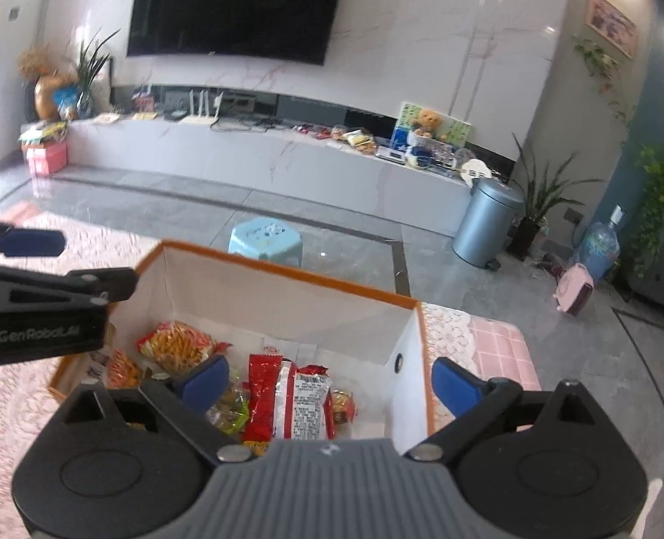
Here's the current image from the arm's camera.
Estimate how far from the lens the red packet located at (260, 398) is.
Roughly 0.278m.
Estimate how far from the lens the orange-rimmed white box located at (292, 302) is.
Roughly 0.355m.
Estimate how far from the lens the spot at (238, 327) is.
Roughly 0.392m.
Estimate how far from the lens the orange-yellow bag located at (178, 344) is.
Roughly 0.299m.
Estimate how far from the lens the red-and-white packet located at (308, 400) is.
Roughly 0.277m.
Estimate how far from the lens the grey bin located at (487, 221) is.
Roughly 1.400m.
